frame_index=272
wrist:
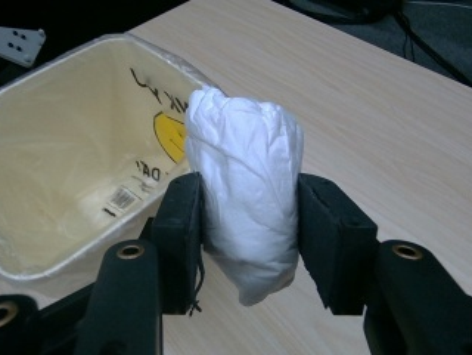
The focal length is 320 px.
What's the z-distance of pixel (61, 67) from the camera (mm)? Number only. 245
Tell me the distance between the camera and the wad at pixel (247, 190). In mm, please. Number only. 94
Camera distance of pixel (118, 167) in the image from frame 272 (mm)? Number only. 336
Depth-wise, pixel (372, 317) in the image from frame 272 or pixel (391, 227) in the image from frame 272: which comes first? pixel (372, 317) in the image from frame 272
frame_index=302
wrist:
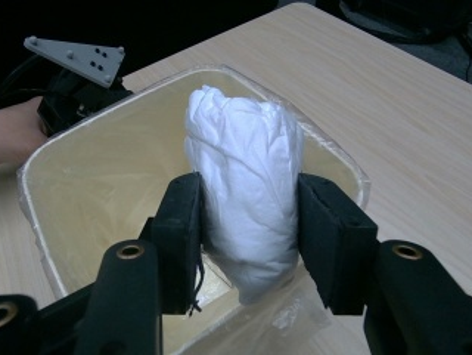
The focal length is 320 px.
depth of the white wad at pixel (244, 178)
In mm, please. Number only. 94
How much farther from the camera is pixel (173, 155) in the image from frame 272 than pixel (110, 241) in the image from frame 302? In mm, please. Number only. 44
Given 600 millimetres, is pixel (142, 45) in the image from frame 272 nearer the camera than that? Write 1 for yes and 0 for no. 1
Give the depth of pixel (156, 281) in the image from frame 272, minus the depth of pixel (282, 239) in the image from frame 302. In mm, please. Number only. -35
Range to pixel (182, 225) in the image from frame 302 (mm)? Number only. 72
